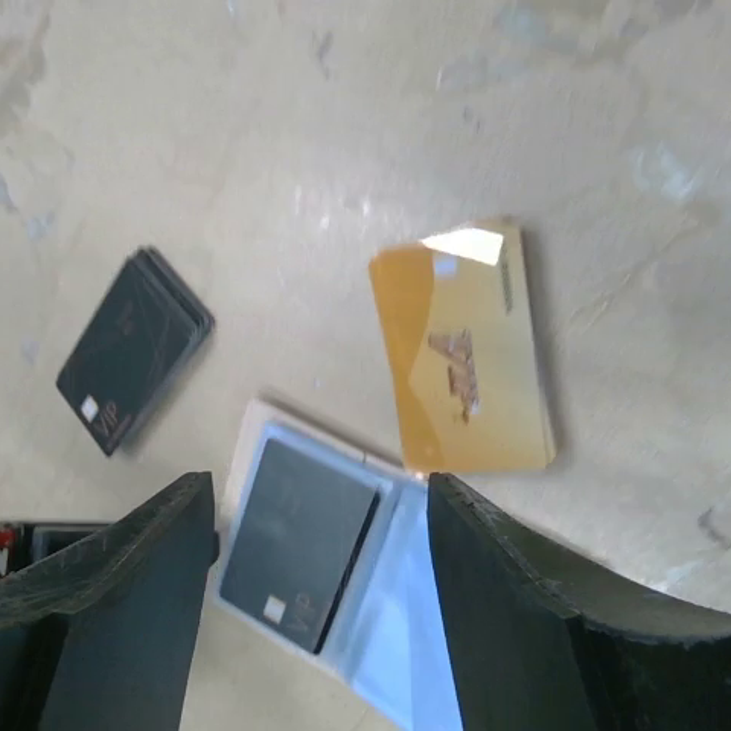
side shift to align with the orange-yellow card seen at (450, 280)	5 cm to the right
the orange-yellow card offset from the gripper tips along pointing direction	10 cm
